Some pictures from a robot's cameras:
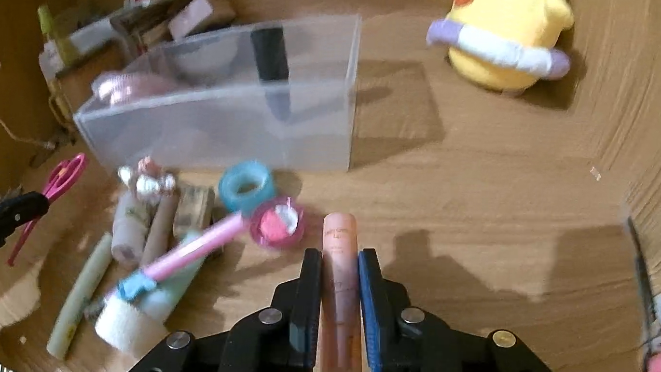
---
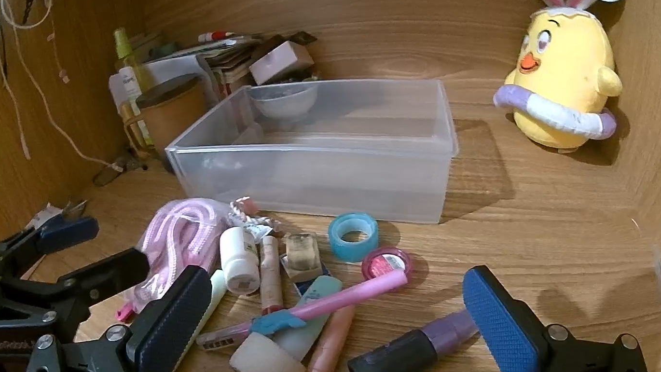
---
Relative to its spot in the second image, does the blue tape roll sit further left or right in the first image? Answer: left
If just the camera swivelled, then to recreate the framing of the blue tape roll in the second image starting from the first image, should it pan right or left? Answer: left
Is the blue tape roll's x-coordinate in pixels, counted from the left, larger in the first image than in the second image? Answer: no
